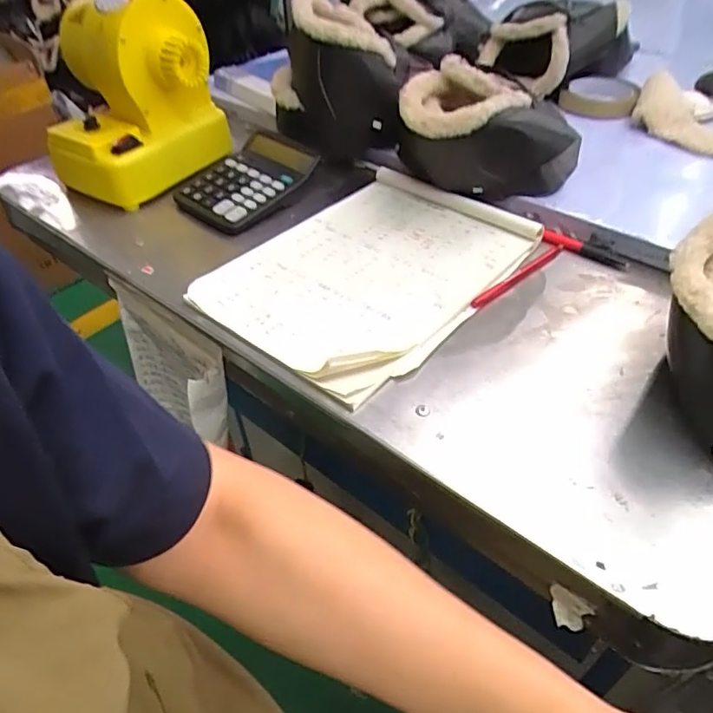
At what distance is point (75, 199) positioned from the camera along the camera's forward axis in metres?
0.69

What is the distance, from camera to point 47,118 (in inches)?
59.42

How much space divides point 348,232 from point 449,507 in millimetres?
325

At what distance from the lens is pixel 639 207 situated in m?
0.67

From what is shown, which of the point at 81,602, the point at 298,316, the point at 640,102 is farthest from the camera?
the point at 640,102

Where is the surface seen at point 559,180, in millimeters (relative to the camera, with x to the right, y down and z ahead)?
(219, -189, 603)

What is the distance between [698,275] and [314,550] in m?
0.30

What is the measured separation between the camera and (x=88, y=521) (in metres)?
0.21

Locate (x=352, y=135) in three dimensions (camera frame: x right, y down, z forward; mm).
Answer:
(-5, -265, 673)

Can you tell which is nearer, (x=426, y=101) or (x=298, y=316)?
(x=298, y=316)

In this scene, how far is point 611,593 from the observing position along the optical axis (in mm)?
326

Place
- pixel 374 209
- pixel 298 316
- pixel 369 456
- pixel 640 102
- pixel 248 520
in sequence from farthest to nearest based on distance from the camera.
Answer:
pixel 640 102, pixel 374 209, pixel 298 316, pixel 369 456, pixel 248 520

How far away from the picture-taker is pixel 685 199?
2.155 ft

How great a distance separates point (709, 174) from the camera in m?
0.65

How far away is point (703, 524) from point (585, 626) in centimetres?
9.8

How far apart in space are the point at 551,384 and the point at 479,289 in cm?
12.6

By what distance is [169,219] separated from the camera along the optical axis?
2.151 ft

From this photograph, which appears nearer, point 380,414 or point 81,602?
point 81,602

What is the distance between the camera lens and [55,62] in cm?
213.1

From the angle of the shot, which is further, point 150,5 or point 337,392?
point 150,5

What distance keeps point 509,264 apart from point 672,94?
37.9cm

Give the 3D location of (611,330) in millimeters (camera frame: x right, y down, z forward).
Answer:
(219, -22, 483)

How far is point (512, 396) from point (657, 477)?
0.11 m
